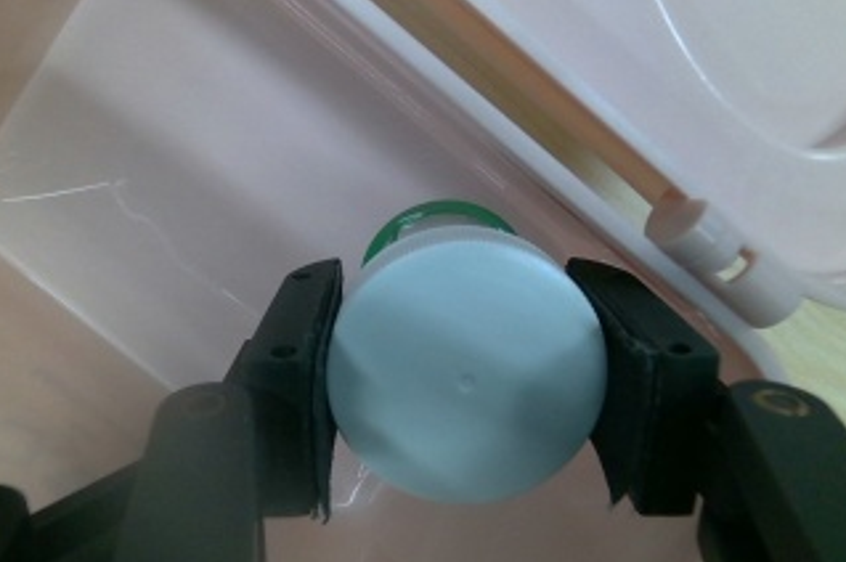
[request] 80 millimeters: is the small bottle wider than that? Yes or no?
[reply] No
